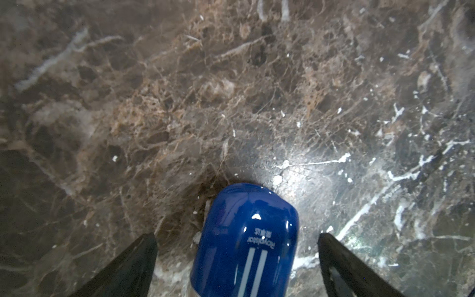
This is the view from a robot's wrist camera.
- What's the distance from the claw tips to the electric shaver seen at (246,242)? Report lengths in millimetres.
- Measured from the fingertips, the electric shaver seen at (246,242) is 12 mm away.
